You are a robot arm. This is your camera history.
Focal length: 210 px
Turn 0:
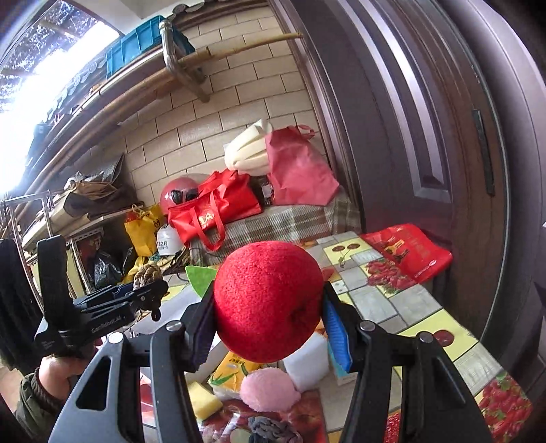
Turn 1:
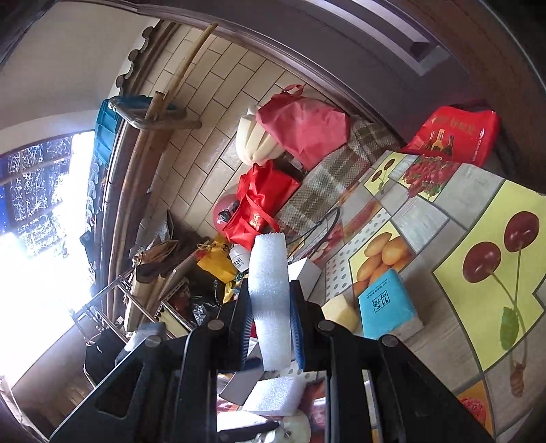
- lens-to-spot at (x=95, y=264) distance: 123.6 cm
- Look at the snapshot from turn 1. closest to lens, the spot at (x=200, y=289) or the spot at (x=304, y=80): the spot at (x=304, y=80)
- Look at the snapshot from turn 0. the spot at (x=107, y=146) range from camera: 106.6 cm
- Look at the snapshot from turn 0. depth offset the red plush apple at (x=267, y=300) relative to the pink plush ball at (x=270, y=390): -9.3 cm
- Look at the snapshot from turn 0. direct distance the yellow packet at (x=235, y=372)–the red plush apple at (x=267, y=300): 20.6 cm
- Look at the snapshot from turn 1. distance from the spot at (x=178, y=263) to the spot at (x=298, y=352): 117.0 cm
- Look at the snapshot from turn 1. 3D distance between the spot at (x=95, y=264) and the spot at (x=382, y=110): 202.4 cm
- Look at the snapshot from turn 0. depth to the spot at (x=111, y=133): 104.5 cm
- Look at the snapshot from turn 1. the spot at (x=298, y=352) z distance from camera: 7.3 cm
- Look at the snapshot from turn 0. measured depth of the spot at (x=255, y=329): 8.7 cm
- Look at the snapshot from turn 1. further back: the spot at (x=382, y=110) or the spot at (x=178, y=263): the spot at (x=178, y=263)
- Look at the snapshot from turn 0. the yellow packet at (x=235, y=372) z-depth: 22.3 cm
